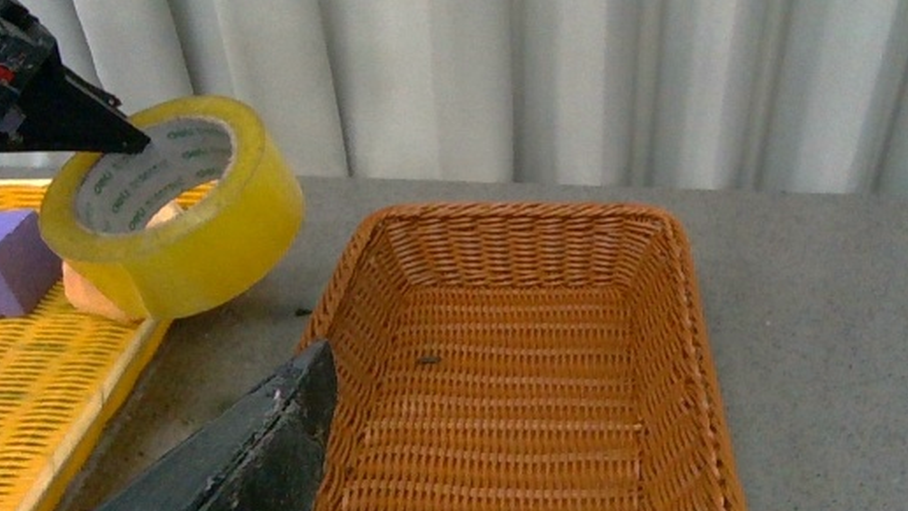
Prompt: how much further does the gripper need to advance to be level with the brown basket at pixel (531, 457)
Response: 8.0 inches

Prompt: Is the brown basket at pixel (531, 457) left or right of the gripper, and by how much?
Response: left 0.9 inches

Prompt: Give the lateral move that would center the gripper on the tape at pixel (180, 267).
Response: left 7.3 inches

